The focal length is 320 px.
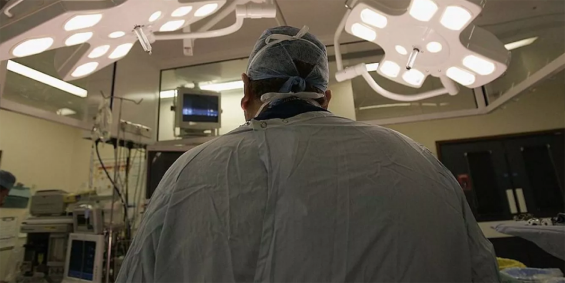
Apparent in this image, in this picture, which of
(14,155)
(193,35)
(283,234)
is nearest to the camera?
(283,234)

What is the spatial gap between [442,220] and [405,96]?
136 centimetres

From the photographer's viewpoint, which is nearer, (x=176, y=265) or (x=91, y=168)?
(x=176, y=265)

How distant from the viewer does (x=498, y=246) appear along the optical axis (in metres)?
3.08

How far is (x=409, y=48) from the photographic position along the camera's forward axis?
143cm

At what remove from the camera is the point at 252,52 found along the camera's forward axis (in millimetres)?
863

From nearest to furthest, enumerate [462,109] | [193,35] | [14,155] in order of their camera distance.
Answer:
[193,35]
[462,109]
[14,155]

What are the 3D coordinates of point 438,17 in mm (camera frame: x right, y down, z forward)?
(596, -473, 1223)

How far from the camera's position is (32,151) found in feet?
11.0

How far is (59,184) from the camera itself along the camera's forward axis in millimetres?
3623

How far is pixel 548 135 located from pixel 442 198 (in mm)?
3415

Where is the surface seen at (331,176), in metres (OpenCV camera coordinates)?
(0.09, 0.06, 0.58)

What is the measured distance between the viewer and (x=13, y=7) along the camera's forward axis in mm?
986

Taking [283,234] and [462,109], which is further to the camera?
[462,109]

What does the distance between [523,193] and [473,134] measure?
2.31ft

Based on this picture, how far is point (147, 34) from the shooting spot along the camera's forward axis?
131 centimetres

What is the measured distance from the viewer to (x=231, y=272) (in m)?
0.52

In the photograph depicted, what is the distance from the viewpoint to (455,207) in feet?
1.98

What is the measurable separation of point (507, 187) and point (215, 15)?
3.10m

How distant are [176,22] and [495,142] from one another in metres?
3.26

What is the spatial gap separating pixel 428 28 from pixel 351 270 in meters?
1.13

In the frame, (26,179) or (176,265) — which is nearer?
(176,265)

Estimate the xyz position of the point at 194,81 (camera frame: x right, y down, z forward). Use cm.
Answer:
(-74, -51, 270)
